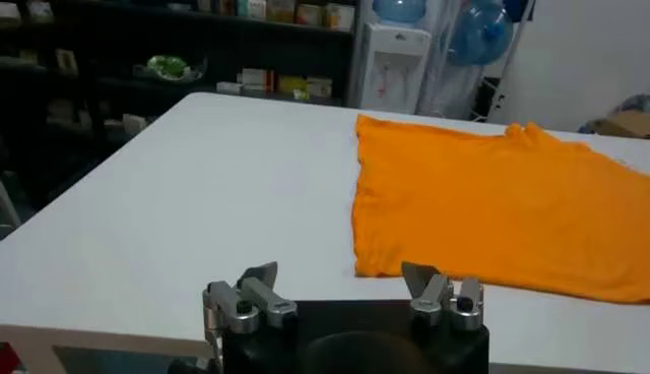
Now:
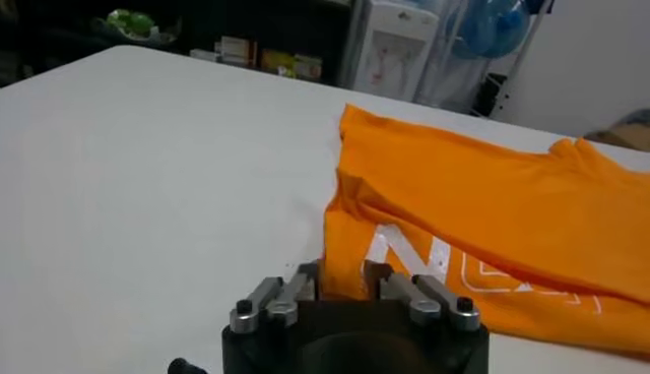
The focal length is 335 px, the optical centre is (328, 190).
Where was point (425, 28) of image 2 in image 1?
[420, 45]
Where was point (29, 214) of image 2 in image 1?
[193, 195]
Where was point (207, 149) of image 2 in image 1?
[271, 157]
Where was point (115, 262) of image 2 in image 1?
[243, 214]
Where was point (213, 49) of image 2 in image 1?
[236, 80]
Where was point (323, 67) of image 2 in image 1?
[333, 87]
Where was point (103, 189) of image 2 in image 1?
[222, 182]
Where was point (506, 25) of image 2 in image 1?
[490, 35]
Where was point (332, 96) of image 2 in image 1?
[345, 114]
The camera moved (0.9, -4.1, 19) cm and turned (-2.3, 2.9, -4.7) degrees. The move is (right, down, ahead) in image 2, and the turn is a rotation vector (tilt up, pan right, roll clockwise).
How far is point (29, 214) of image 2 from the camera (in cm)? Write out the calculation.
Same point in image 1: (193, 195)
Lens distortion: small
Corrected for the turn = (193, 195) rotated by (2.3, -2.9, 4.7) degrees = (173, 169)
Parallax in x = 173 - 29 = 144 px
Pixels from centre = 173 - 328 = -155 px
Depth = (focal length * move right - pixels from centre * move ahead) / parallax = (335 * 0.9 - (-155) * 19) / 144 = (301.5 - (-2945)) / 144 = 3246.5 / 144 = 22.5 cm
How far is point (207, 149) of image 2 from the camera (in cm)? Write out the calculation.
Same point in image 1: (271, 157)
Lens distortion: small
Corrected for the turn = (271, 157) rotated by (2.3, -2.9, 4.7) degrees = (257, 138)
Parallax in x = 257 - 207 = 50 px
Pixels from centre = 257 - 328 = -71 px
Depth = (focal length * move right - pixels from centre * move ahead) / parallax = (335 * 0.9 - (-71) * 19) / 50 = (301.5 - (-1349)) / 50 = 1650.5 / 50 = 33.0 cm
